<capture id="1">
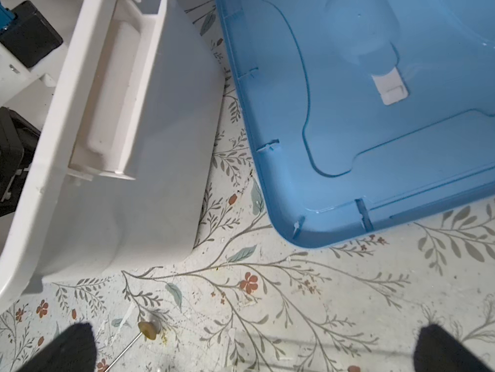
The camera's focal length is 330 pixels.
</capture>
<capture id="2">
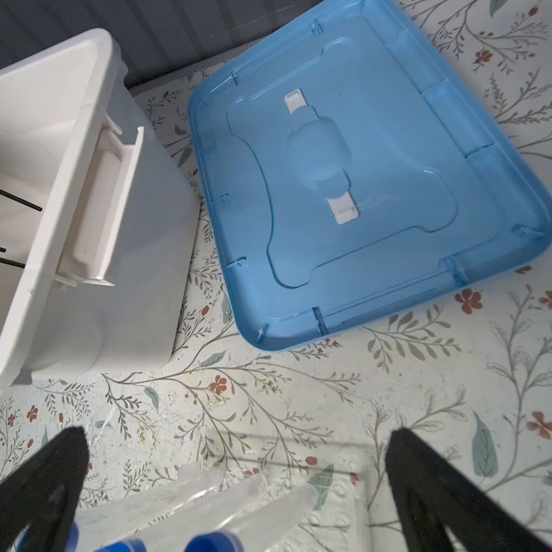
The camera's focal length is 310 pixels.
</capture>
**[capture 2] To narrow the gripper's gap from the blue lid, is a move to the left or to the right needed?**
right

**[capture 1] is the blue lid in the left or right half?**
right

